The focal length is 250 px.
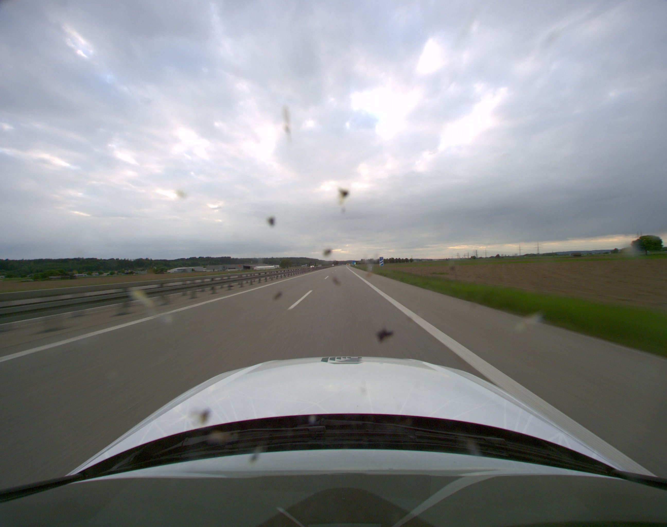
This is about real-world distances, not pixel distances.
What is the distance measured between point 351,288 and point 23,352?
12829 mm

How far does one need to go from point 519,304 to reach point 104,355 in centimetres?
1009

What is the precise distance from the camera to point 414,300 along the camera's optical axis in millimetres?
10229

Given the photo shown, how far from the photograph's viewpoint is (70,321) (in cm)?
815

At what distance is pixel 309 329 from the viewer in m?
5.80

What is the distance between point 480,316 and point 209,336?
7045mm

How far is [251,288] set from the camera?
16.9 metres

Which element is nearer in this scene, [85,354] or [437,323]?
[85,354]

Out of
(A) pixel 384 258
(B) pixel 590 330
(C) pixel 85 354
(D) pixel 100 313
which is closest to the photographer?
(C) pixel 85 354

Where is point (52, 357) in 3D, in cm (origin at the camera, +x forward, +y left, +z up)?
(432, 493, -162)

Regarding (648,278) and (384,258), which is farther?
(384,258)

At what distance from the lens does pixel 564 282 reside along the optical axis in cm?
2615

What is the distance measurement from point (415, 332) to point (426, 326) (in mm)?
521

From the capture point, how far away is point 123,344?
497 centimetres

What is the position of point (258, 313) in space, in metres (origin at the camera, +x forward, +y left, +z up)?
(7.92, 2.52, -1.62)

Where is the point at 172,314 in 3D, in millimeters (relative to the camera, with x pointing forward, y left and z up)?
(8124, 5402, -1672)

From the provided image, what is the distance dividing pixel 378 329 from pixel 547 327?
3876 millimetres

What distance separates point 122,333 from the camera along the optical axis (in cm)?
582

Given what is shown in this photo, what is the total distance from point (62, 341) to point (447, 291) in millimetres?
13161

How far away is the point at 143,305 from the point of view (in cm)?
1108

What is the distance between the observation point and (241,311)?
331 inches

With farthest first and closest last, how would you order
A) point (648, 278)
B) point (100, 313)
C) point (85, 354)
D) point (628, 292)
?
1. point (648, 278)
2. point (628, 292)
3. point (100, 313)
4. point (85, 354)

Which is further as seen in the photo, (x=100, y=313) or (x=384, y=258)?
(x=384, y=258)
